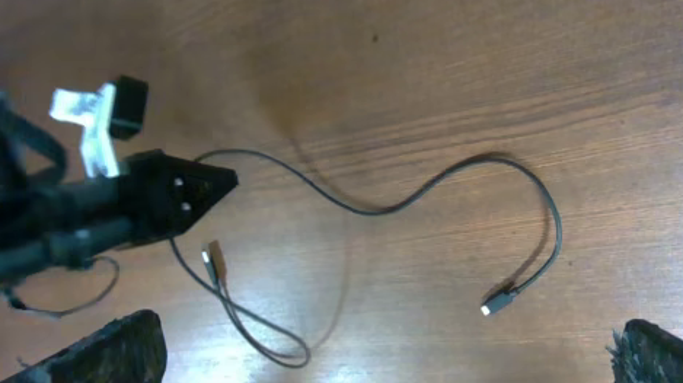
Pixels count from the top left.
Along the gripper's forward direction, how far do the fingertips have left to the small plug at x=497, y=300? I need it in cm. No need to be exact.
25 cm forward.

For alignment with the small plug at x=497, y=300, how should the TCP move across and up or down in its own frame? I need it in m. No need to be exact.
Move the gripper 0.09 m right and 0.20 m down.

